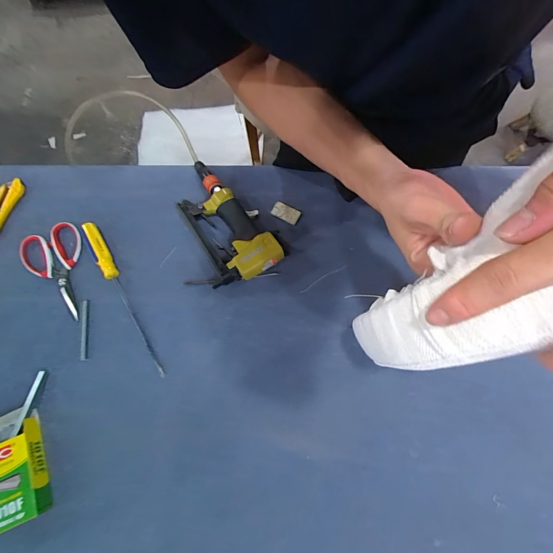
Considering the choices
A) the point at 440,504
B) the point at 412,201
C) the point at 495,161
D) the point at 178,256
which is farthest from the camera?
the point at 495,161

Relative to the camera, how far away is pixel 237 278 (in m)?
0.544

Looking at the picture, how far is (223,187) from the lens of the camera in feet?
1.967

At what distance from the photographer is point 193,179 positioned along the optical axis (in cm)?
63.0

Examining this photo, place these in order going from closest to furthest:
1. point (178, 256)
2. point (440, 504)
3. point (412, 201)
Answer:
point (412, 201) → point (440, 504) → point (178, 256)

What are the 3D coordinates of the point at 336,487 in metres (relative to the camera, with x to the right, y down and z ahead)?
(0.085, 0.297, 0.445)

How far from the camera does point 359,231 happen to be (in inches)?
22.37

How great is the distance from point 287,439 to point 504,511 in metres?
0.312

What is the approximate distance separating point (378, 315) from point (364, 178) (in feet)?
0.449

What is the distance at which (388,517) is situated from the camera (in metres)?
0.437

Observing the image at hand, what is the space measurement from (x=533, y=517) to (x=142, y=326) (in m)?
0.633

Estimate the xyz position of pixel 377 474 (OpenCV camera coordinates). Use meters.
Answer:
(0.145, 0.285, 0.455)

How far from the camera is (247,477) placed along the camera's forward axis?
45.3 cm

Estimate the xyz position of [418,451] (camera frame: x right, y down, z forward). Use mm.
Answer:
(210, 258, 466)

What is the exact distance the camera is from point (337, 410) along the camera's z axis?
1.574ft

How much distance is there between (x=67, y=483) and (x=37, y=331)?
0.788ft

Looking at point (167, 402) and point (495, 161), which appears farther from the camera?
point (495, 161)

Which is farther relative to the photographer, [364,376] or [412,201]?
[364,376]

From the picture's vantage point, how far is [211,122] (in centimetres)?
160.9

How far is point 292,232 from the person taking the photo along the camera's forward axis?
1.931ft

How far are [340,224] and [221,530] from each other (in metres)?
0.501

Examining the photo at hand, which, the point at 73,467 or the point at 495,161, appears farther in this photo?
the point at 495,161
